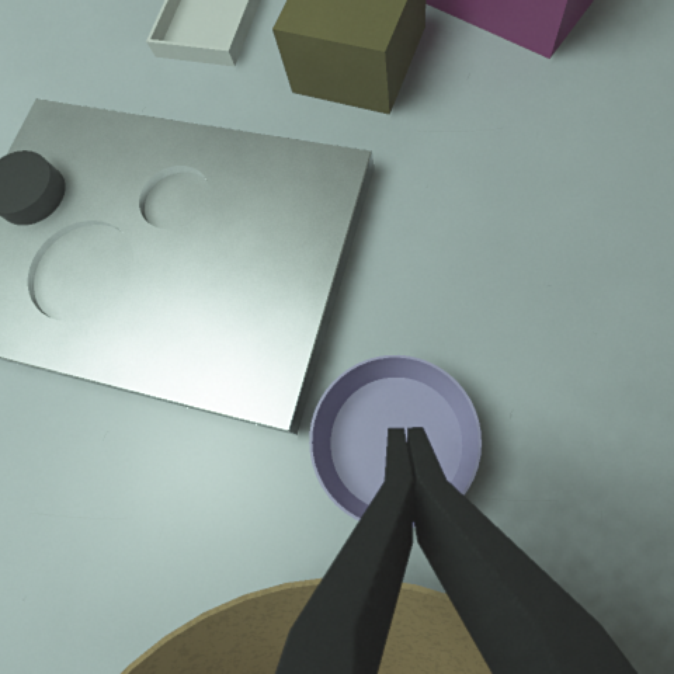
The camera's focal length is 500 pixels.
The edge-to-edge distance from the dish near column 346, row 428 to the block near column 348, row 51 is 127 mm.
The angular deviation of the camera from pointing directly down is 20 deg.
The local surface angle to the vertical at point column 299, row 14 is 90 deg.
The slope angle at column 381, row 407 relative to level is 0 deg.
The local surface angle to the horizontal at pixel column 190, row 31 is 0 deg.
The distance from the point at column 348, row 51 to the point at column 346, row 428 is 162 mm.
